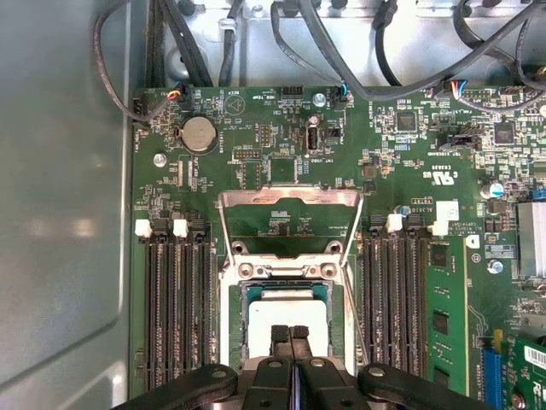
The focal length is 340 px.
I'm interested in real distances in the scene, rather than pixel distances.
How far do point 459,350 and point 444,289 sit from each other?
0.029 metres

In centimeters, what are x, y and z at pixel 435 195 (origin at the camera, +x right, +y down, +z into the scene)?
(9.6, -0.8, 19.7)

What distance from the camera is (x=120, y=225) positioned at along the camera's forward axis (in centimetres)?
19.0

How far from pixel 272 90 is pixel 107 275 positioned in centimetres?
13.8

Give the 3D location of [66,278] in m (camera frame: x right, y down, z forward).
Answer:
(-0.085, 0.029, 0.140)

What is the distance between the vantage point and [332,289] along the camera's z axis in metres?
0.190

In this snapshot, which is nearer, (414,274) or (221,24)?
(414,274)

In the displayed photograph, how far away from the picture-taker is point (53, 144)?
0.434 feet

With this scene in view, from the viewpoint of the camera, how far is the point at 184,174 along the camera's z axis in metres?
0.199

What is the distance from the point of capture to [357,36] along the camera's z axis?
0.216 metres

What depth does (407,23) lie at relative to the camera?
0.218 m

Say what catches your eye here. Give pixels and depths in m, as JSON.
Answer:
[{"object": "green board", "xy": [256, 119], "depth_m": 0.201}, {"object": "cpu cover", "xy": [290, 199], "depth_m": 0.196}]

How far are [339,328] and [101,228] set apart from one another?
0.138 meters

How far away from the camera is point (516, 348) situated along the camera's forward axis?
169 millimetres

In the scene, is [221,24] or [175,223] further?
[221,24]

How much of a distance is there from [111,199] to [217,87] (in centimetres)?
8.9

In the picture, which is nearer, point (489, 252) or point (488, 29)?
point (489, 252)

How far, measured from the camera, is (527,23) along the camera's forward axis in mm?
195
